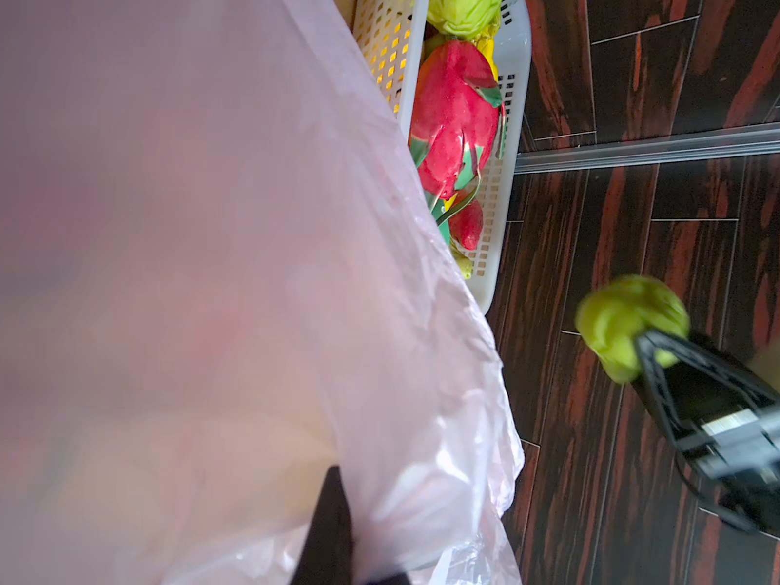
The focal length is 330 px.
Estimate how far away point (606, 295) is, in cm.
26.0
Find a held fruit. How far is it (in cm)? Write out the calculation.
Pixel: (628, 323)
Edges: (592, 350), (674, 293)
Apparent size = sqrt((674 - 592)**2 + (350 - 293)**2) = 100 px
Physical size ~ 7.5 cm
Distance from the camera = focal length * physical size / apparent size = 330 * 7.5 / 100 = 24.8 cm
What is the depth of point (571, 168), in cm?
71.8
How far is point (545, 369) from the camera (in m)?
0.680
